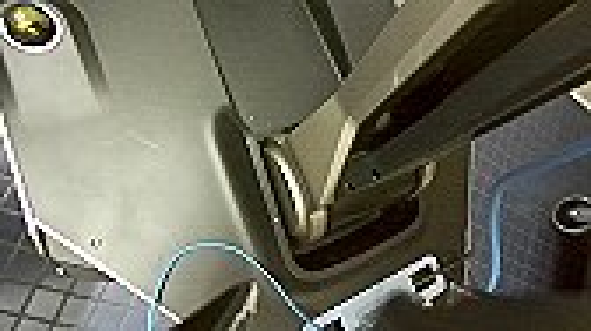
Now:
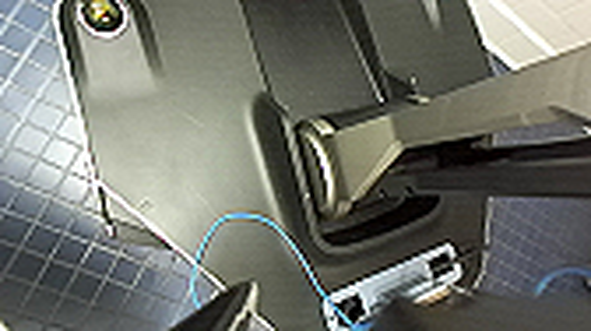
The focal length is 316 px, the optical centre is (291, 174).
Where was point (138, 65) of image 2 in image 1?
[78, 82]
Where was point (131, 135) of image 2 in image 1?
[73, 164]
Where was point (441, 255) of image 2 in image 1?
[423, 267]
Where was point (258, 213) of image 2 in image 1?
[223, 241]
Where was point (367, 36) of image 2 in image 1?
[336, 39]
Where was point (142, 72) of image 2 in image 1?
[82, 90]
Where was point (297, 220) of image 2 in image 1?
[268, 245]
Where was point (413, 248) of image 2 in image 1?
[393, 264]
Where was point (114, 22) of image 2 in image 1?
[45, 35]
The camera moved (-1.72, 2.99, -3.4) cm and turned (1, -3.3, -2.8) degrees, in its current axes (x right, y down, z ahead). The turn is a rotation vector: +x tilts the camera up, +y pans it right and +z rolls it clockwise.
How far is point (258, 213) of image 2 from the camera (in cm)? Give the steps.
Same point in image 1: (223, 241)
Lens distortion: small
Corrected for the turn = (223, 241) rotated by (-1, 3.3, 2.8) degrees = (238, 243)
Parallax in y = 243 − 213 = 30 px
Pixels from centre = 243 − 174 = 69 px
Depth = (focal length × move down − pixels from centre × move ahead) ÷ parallax = (316 × 2.99 − 69 × (-3.4)) ÷ 30 = (944.84 − (-234.6)) ÷ 30 = 1179.44 ÷ 30 = 39.3 cm
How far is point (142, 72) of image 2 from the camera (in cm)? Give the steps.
Same point in image 1: (82, 90)
Lens distortion: small
Corrected for the turn = (82, 90) rotated by (-1, 3.3, 2.8) degrees = (112, 89)
Parallax in x = 112 − 142 = -30 px
Pixels from centre = 112 − 291 = -179 px
Depth = (focal length × move right − pixels from centre × move ahead) ÷ parallax = (316 × (-1.72) − (-179) × (-3.4)) ÷ (-30) = (-543.52 − 608.6) ÷ (-30) = -1152.12 ÷ (-30) = 38.4 cm
